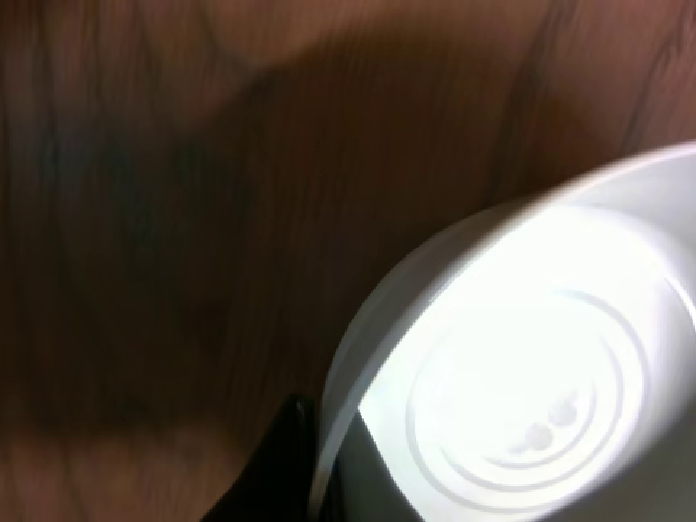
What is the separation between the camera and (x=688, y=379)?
0.119m

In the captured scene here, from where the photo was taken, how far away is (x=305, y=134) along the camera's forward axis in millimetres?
93

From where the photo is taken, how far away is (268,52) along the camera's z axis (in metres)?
0.089

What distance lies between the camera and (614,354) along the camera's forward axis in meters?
0.113

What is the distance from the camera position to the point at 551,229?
0.333ft

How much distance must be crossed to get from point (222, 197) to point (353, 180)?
27 millimetres

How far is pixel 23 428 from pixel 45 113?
0.228ft

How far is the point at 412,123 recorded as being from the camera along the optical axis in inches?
3.75

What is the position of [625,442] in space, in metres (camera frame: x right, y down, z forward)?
(0.068, 0.045, 0.121)

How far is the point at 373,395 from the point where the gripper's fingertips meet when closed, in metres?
0.017

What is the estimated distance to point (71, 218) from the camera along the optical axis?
0.299ft

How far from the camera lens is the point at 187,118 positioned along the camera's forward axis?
9.0 centimetres

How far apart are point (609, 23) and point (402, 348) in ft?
0.252

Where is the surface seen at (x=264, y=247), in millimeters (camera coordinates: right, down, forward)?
(-18, -3, 97)

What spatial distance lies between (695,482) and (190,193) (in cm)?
13.8

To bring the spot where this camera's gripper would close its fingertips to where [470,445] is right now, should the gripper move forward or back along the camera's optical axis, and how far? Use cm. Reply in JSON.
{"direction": "forward", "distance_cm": 1.8}

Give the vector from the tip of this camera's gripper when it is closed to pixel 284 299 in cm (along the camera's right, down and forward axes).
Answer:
(-0.6, -2.6, 0.6)

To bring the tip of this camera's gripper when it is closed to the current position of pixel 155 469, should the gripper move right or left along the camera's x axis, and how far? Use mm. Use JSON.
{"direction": "left", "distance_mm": 37}

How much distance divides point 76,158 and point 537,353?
0.348ft

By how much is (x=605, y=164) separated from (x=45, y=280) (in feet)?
0.392

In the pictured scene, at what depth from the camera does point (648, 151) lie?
102 mm

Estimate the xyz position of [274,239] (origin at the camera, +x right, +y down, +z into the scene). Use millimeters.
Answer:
(-15, -4, 97)
